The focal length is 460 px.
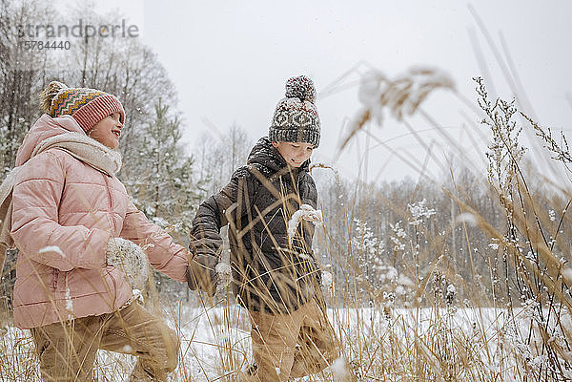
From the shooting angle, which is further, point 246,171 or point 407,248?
point 407,248

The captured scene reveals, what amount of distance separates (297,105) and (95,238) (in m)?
1.33

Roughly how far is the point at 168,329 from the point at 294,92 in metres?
1.56

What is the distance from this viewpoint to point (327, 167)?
5.03ft

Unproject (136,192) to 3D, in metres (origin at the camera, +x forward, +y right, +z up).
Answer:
(10.88, -3.51, -0.03)

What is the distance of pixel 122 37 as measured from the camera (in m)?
15.1

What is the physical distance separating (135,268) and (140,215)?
2.10 feet

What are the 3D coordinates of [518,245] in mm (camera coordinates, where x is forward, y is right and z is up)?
(1250, 627, -148)

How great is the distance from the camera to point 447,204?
5.53ft

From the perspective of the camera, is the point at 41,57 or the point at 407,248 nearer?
the point at 407,248

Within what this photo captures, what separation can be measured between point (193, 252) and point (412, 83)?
4.77 ft

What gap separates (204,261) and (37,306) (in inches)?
25.3

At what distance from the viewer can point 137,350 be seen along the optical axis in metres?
1.80

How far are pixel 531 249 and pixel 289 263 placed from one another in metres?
1.21

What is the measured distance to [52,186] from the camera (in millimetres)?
1801

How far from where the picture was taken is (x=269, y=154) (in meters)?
2.49

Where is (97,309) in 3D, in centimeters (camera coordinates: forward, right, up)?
(179, -73, -46)

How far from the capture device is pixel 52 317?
170 cm

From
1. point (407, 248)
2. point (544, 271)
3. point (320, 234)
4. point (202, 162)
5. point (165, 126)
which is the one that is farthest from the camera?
point (202, 162)

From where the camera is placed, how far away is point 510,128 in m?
1.36

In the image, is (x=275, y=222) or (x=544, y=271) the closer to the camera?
(x=544, y=271)

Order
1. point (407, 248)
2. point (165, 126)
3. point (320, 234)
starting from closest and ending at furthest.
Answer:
1. point (320, 234)
2. point (407, 248)
3. point (165, 126)

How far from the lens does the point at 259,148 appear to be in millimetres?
2574
